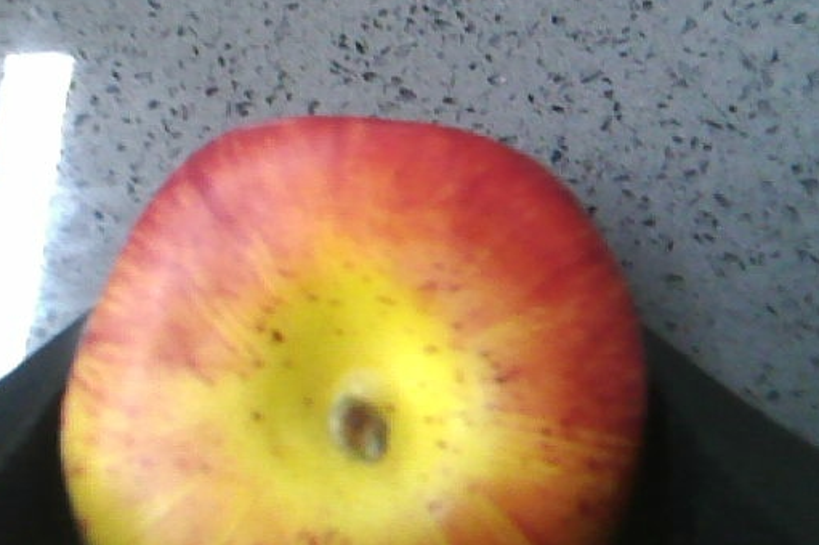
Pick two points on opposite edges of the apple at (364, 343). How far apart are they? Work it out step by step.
True span ≈ 5.9 cm
Edges: (80, 343), (641, 343)
Span in the image = 641 - 80 = 561 px
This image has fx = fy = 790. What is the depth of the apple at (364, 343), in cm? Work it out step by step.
Distance = focal length * true span / span in the image = 790 * 5.9 / 561 = 8.3 cm
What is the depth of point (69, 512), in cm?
8.5
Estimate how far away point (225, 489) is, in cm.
8.0
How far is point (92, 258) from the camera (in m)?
0.150
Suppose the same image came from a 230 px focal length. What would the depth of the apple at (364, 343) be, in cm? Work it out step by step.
Distance = focal length * true span / span in the image = 230 * 5.9 / 561 = 2.4 cm
